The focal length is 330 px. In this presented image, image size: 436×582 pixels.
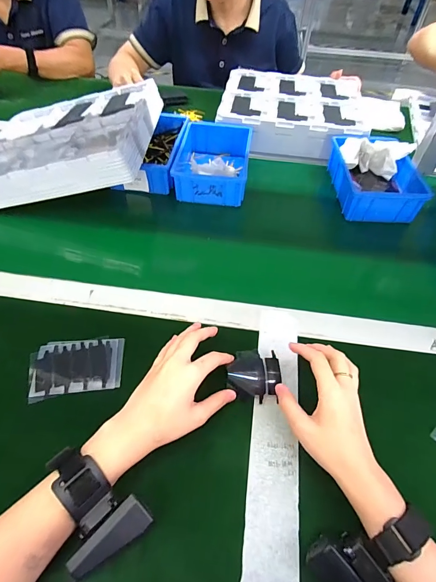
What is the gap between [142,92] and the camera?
0.631m

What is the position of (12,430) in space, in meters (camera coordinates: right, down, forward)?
(-0.349, 0.237, 0.568)

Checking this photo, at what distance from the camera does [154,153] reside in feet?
2.261

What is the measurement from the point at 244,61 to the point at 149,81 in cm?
43.4

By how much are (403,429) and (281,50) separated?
3.450ft

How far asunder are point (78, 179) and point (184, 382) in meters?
0.348

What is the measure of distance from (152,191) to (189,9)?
0.624 m

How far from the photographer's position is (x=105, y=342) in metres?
0.419

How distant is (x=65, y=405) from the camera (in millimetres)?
639

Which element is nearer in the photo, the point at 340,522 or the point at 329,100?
the point at 340,522

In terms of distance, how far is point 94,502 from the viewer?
0.283 metres

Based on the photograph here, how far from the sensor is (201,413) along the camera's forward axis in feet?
1.105

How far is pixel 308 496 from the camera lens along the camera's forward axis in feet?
1.063

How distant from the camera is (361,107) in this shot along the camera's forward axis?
773mm

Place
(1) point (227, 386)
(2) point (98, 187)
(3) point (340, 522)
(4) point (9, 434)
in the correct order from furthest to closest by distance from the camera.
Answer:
(4) point (9, 434) → (2) point (98, 187) → (1) point (227, 386) → (3) point (340, 522)

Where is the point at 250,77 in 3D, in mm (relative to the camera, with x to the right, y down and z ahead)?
(82, -543, 849)

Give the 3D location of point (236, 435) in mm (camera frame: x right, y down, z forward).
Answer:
(20, 152, 353)

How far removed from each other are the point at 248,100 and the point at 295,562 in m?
0.819

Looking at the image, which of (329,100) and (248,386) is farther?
(329,100)

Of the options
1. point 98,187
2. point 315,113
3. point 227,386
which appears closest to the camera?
point 227,386

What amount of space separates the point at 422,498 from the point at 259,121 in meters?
0.678

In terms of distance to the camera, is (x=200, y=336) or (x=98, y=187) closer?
(x=200, y=336)

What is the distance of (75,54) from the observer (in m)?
0.954
